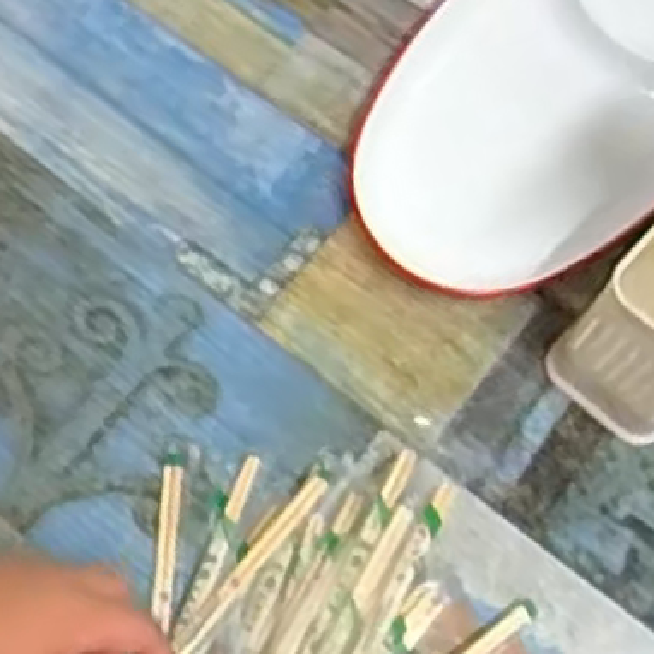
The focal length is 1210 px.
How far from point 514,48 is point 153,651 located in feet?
1.38

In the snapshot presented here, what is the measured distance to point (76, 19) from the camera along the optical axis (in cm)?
75.6

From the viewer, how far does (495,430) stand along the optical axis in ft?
2.25

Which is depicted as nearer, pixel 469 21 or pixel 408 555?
pixel 408 555

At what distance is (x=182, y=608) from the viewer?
630 mm

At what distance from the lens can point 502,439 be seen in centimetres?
68.7

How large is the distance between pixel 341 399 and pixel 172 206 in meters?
0.16

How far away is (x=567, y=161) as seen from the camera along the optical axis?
2.411ft

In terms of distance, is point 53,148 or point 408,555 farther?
point 53,148

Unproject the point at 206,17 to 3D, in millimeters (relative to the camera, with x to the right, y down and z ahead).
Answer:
(-76, -195, 762)

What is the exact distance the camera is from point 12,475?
0.66 metres

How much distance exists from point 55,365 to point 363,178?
0.21 m

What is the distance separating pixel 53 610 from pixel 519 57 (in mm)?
438

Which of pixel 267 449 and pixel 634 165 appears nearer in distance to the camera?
pixel 267 449

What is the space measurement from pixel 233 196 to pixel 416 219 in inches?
4.49

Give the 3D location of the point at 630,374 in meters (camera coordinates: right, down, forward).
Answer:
(0.153, 0.024, 0.638)

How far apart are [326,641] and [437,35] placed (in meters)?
0.37

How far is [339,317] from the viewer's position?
70.7 cm

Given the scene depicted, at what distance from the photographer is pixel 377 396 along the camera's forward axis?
692mm

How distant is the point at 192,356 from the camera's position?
0.69m

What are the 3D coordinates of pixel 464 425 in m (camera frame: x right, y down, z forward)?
(0.076, 0.055, 0.686)
